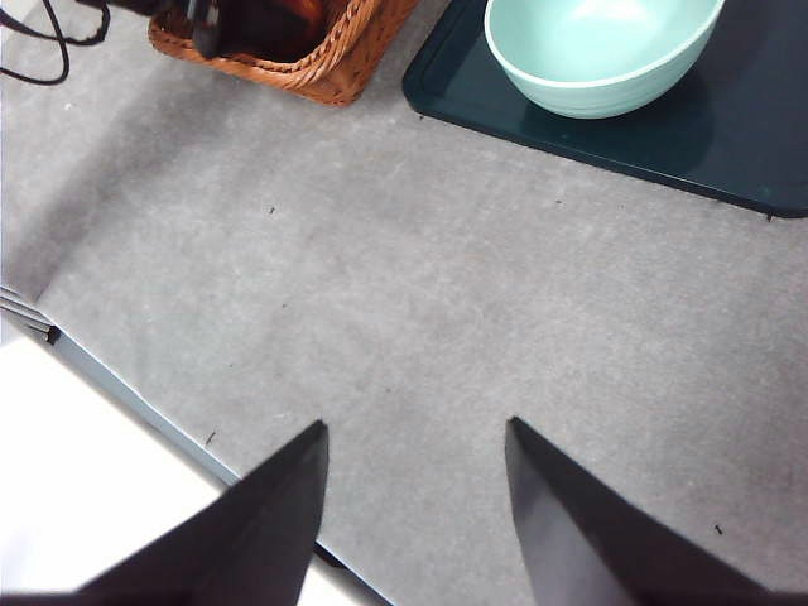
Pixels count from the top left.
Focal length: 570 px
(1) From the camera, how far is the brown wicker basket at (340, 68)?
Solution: 372 millimetres.
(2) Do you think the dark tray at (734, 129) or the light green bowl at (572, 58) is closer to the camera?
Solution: The dark tray.
